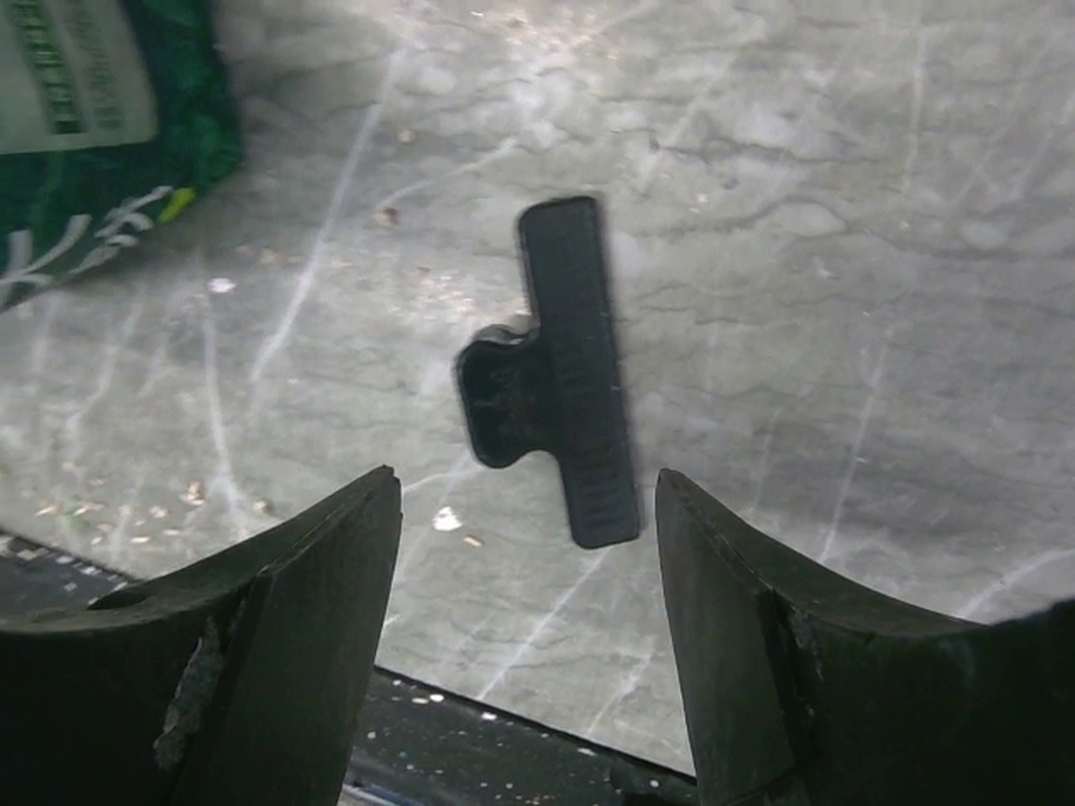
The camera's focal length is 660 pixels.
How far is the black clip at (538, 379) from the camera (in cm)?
18.1
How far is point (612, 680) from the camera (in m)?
0.225
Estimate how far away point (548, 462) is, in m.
0.204
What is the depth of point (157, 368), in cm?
23.2
